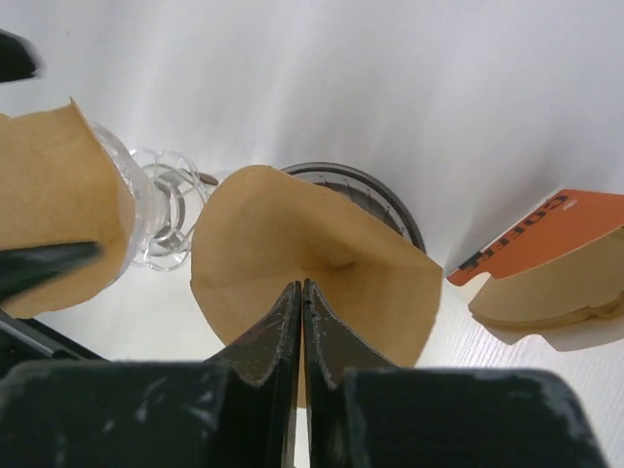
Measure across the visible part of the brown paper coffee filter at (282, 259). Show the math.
Actual span ≈ 11.3 cm
Opposite edges: (192, 248), (440, 279)
Span in pixels = sqrt((440 - 192)^2 + (279 - 248)^2) = 250 px
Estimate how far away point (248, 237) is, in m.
0.194
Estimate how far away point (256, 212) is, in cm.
19.0
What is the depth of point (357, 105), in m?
0.379
